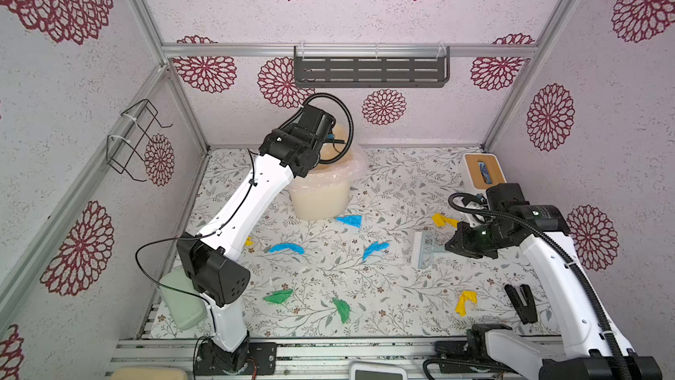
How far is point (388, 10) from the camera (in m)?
0.868
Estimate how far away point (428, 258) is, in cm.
93.6
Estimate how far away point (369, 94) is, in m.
1.103
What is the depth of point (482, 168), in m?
1.123
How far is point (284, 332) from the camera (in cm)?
80.1
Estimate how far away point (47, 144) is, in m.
0.584
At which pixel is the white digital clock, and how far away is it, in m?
(364, 375), 0.697 m
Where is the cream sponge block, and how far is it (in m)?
(174, 378), 0.696 m
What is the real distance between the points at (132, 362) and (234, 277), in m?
0.550
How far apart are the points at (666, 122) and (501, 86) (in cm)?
51.8
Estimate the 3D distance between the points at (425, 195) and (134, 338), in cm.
100.0
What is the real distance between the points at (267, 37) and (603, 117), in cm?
94.5
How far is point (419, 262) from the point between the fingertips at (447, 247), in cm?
11.0
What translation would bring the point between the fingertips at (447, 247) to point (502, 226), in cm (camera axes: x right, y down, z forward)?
2.5, -8.8, -20.3
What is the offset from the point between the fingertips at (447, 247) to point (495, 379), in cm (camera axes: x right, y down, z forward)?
10.5, 31.5, -3.0
